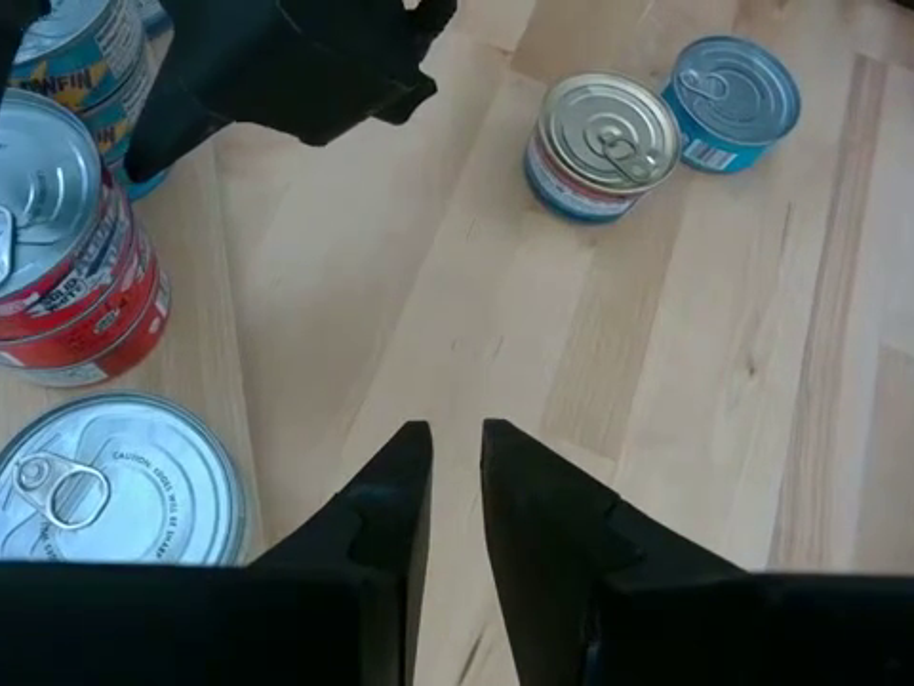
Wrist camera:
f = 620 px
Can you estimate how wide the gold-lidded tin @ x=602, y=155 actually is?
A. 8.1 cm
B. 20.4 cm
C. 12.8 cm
A. 8.1 cm
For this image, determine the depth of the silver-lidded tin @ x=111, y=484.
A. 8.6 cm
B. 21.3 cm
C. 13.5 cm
B. 21.3 cm
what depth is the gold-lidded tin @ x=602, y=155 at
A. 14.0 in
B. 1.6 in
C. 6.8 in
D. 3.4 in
A. 14.0 in
